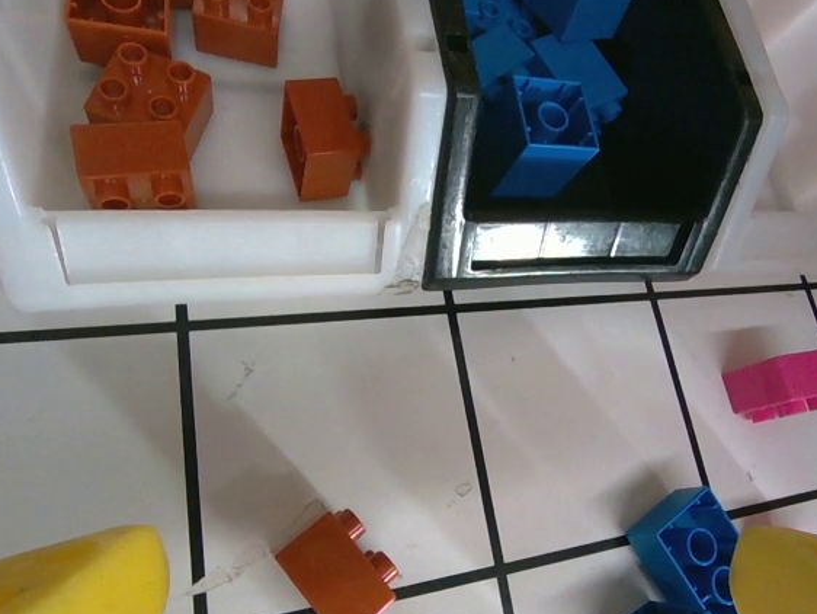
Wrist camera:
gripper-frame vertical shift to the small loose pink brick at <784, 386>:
down: 0.047 m
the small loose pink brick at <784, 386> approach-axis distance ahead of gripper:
0.134 m
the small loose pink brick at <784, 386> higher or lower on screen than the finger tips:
higher
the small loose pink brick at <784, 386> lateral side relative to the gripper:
right
